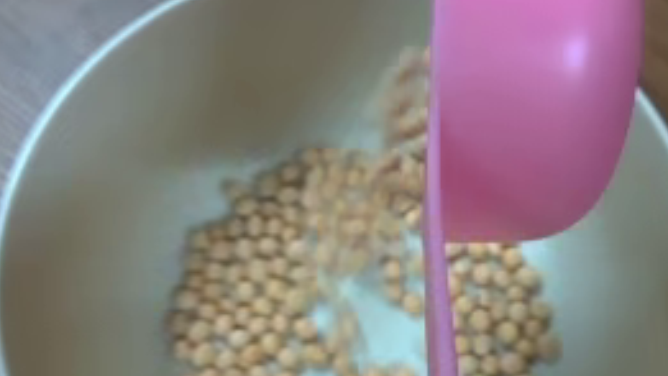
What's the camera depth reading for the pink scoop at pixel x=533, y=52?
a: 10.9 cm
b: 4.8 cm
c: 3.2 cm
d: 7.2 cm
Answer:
a
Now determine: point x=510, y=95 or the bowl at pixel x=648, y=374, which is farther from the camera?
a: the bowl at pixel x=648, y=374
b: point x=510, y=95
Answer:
a
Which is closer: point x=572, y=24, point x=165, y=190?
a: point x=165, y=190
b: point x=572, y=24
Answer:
b
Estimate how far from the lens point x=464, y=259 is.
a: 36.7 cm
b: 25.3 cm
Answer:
b
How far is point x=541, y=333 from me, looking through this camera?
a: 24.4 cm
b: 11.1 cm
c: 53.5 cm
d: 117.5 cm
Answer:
a
